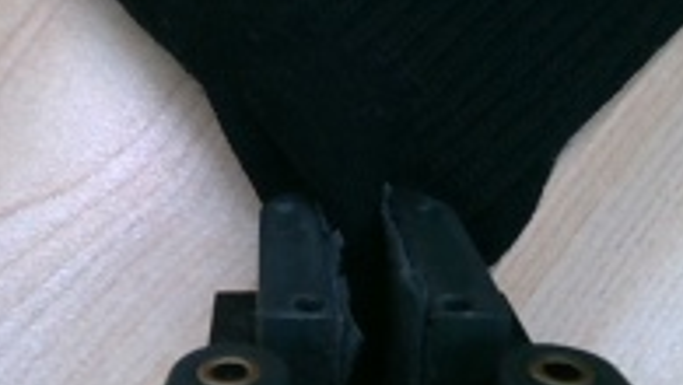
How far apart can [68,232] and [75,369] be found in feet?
0.07

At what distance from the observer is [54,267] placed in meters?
0.11

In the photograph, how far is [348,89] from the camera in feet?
0.30

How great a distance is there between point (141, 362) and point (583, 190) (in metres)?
0.07

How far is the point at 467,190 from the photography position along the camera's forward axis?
96 mm

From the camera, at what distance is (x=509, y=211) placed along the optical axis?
102 mm

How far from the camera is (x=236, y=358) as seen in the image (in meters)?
0.07

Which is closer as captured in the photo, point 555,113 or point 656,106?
point 555,113

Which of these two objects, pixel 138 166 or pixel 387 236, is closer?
pixel 387 236

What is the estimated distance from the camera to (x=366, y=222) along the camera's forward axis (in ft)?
0.29

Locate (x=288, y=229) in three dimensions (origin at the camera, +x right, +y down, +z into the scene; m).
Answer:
(-0.006, 0.004, 0.085)

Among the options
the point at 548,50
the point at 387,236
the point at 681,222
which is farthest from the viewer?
the point at 681,222

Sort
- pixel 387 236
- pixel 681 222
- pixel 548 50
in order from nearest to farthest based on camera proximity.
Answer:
1. pixel 387 236
2. pixel 548 50
3. pixel 681 222

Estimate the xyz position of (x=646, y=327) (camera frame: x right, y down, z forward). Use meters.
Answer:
(0.048, 0.021, 0.124)

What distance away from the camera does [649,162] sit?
0.429 feet

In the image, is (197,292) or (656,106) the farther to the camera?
(656,106)

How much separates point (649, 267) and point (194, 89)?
7.8 cm

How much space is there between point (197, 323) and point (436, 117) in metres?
0.05

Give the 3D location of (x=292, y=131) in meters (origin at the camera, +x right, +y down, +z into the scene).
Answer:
(-0.006, -0.007, 0.090)

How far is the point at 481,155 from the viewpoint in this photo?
0.318ft

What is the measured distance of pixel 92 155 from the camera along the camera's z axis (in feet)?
0.37
